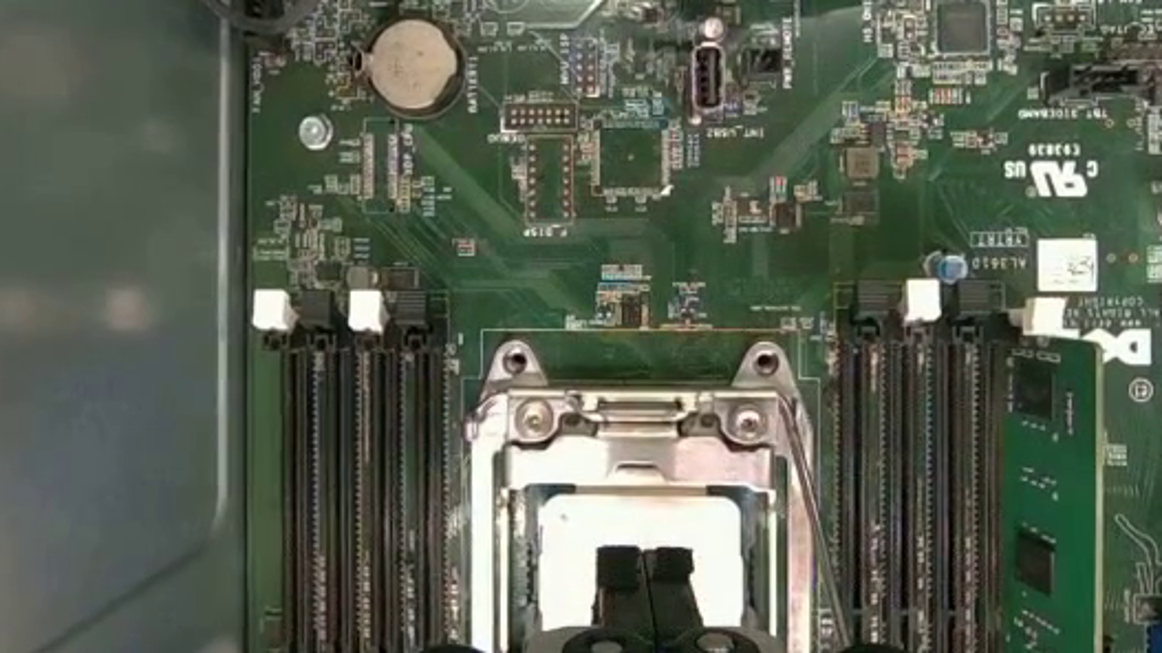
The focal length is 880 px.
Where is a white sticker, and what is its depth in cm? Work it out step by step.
Pixel: (1068, 261)
Endpoints: (1037, 265), (1096, 265)
Size in the image = 1096 - 1037 = 59 px
Actual size: about 1.3 cm
Distance from the camera = focal length * actual size / size in the image = 880 * 1.3 / 59 = 19.4 cm
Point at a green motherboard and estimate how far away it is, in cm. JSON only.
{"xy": [993, 188], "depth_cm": 19.3}
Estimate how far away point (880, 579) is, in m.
0.19
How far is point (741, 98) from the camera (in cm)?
19.6
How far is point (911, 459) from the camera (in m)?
0.19
